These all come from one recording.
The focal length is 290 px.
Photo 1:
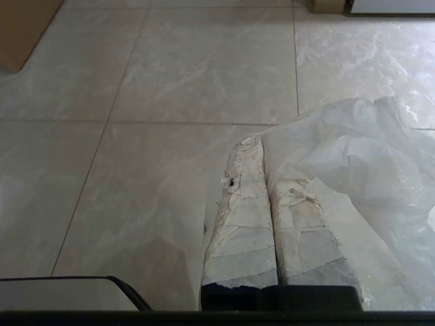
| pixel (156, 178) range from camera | 84 cm |
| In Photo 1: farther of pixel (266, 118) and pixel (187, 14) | Pixel (187, 14) |
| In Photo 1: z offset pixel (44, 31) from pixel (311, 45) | 19 cm |
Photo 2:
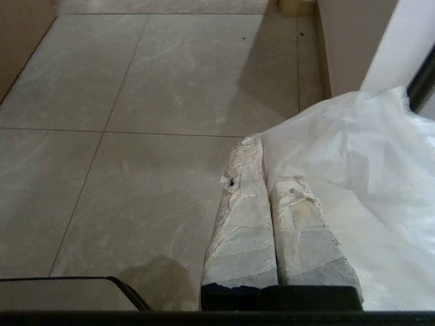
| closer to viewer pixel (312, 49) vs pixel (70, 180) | Pixel (70, 180) |
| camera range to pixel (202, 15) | 121 cm |
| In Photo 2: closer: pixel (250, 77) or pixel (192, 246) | Pixel (192, 246) |
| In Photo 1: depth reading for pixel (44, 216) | 82 cm |
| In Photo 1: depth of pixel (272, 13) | 117 cm |
